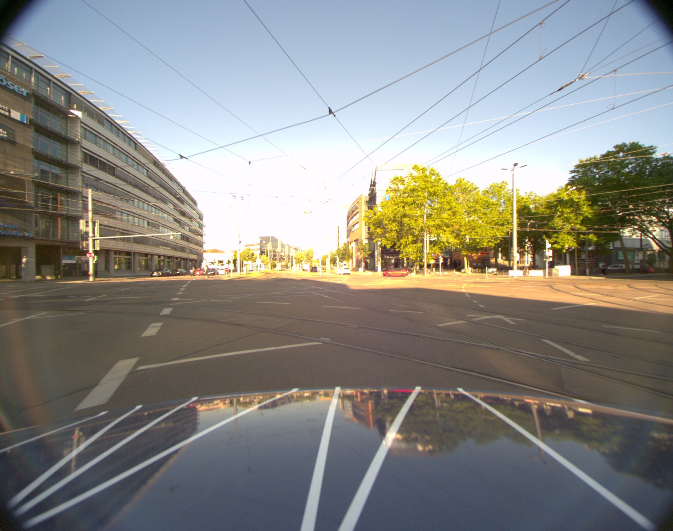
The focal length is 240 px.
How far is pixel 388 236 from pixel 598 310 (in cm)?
3848

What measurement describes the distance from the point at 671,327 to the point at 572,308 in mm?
2576

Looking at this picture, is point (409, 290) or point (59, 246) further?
point (59, 246)

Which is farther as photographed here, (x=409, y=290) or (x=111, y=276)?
(x=111, y=276)

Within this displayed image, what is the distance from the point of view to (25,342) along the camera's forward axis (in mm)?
5392

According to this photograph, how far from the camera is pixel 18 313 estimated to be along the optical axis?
8.76 m

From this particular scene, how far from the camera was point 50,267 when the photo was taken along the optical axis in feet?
101

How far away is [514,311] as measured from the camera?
28.6ft

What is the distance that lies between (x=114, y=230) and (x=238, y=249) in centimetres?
1765

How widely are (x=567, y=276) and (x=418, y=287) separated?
87.9 ft

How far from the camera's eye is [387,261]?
7079 cm

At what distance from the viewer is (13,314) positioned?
868cm

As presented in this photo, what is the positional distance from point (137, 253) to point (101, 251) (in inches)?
261

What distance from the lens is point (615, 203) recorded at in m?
41.2

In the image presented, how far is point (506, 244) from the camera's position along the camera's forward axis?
56.1 m

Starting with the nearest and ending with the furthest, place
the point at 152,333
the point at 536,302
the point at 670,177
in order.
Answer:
the point at 152,333 → the point at 536,302 → the point at 670,177

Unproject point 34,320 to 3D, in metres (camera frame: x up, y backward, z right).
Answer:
(-1.75, -7.57, -9.53)

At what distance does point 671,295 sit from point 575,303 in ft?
26.6

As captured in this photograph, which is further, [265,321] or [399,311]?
[399,311]

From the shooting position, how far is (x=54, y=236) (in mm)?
28283

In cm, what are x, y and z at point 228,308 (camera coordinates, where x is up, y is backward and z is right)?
(-172, -938, -422)

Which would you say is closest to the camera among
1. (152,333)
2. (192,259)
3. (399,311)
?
(152,333)

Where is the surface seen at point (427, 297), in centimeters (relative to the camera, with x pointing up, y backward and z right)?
(-168, -1229, 476)
